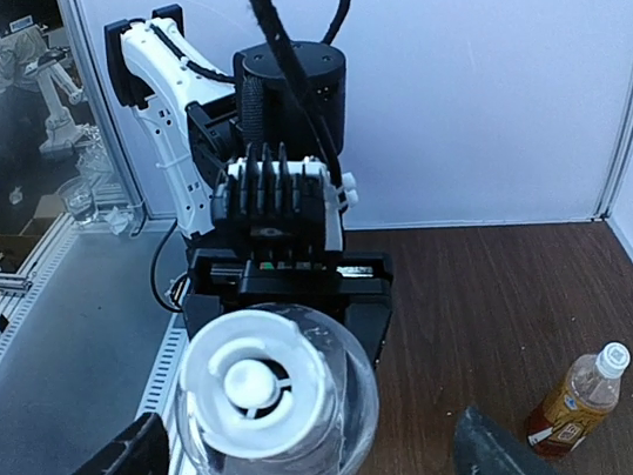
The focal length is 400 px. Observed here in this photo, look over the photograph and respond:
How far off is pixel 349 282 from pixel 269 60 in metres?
0.123

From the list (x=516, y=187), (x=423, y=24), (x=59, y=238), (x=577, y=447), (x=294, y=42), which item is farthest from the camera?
(x=59, y=238)

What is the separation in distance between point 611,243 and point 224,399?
0.815 meters

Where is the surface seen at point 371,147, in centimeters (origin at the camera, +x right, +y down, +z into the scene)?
(9.6, -15.6, 67.9)

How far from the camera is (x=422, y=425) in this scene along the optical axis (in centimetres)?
44.6

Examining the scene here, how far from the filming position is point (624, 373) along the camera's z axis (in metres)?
0.439

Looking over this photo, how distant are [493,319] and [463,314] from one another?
4.9cm

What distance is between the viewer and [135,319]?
613 millimetres

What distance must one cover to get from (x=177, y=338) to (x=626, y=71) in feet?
2.993

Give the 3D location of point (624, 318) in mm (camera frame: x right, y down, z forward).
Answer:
(501, 134, 507)

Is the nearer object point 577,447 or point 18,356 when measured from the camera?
point 577,447

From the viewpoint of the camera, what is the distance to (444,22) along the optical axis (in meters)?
0.532

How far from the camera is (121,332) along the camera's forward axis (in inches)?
23.30

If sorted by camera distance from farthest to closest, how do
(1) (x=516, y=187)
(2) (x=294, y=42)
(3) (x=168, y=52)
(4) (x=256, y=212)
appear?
1. (1) (x=516, y=187)
2. (3) (x=168, y=52)
3. (2) (x=294, y=42)
4. (4) (x=256, y=212)

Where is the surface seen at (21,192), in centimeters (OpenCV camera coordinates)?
(-239.6, -35.2, 261.3)

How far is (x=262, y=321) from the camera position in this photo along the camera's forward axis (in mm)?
80

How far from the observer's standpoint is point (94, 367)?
540 mm

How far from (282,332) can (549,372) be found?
538mm

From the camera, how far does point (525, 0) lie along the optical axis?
49.0cm

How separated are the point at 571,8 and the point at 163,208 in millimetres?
864

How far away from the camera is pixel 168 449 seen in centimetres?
9.4

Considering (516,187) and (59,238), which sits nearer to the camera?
(516,187)

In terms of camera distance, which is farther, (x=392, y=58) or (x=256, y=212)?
(x=392, y=58)
